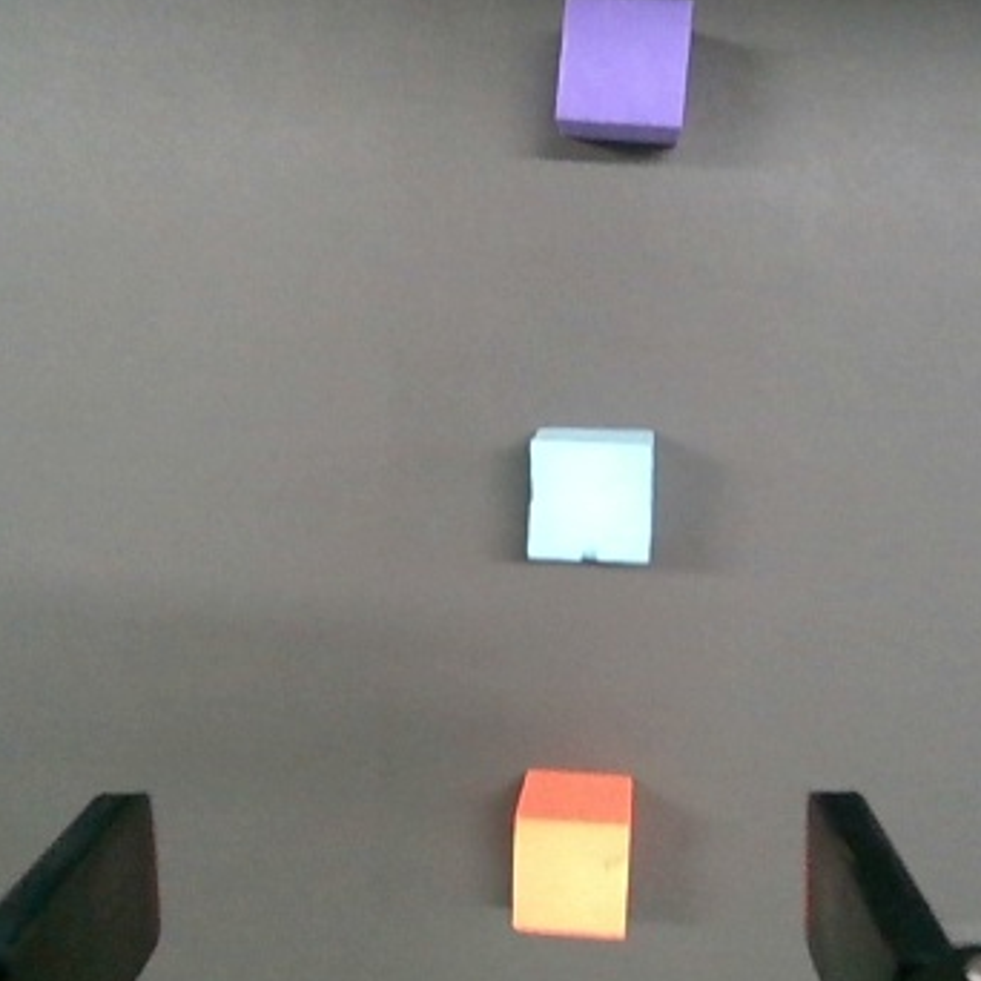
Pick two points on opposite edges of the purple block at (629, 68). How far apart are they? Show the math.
True size: about 6.0 cm
Endpoints: (559, 62), (685, 73)
Size in the image = sqrt((685 - 559)^2 + (73 - 62)^2) = 126 px
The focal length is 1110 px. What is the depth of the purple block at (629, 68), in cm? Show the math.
Depth = focal length * true size / size in the image = 1110 * 6.0 / 126 = 52.9 cm
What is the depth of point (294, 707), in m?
0.645
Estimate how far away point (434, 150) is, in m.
0.598
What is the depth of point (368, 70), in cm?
59.6
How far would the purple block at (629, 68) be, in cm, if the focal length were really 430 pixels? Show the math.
Depth = focal length * true size / size in the image = 430 * 6.0 / 126 = 20.5 cm
